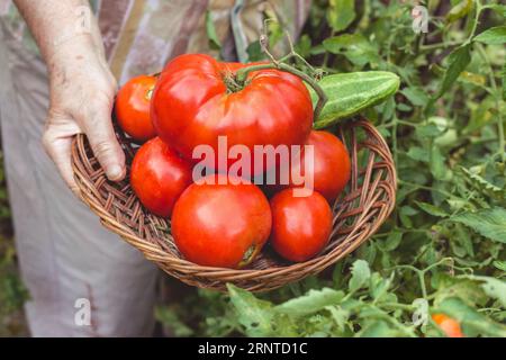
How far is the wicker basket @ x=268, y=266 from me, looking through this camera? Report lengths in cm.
85.1 centimetres.
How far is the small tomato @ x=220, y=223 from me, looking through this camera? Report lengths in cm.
79.4 centimetres.
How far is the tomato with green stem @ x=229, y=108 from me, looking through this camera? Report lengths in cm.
79.8 centimetres.
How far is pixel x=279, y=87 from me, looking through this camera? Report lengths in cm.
80.9 centimetres.
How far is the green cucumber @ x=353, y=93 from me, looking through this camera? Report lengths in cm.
89.6 centimetres.
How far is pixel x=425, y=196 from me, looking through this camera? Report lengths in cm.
104.0 centimetres.
